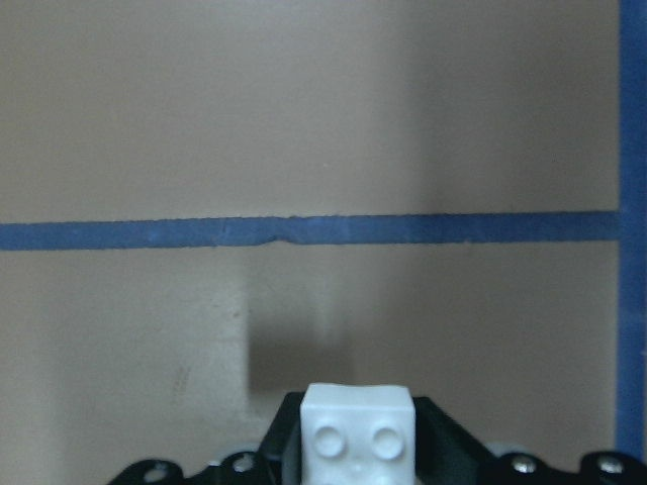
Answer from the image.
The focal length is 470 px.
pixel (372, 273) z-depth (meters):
0.18
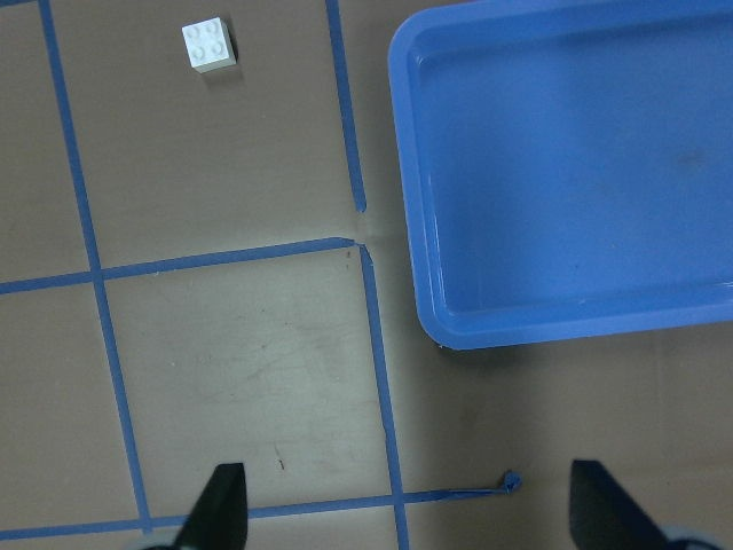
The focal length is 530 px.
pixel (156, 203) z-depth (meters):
0.47
